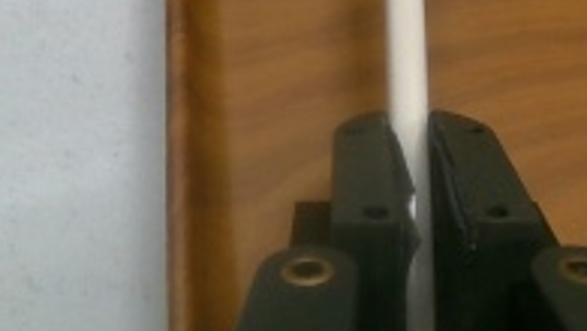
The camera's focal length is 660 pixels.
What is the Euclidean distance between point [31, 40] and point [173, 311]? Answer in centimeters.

I get 6.1cm.

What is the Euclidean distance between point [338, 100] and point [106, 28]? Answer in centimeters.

I get 4.7cm.

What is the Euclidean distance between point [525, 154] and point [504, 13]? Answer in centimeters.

I get 3.3cm.

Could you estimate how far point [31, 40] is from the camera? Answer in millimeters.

I'd say 124mm.

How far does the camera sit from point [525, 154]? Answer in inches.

Its depth is about 4.8in.

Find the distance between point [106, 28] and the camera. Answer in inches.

About 5.0in.

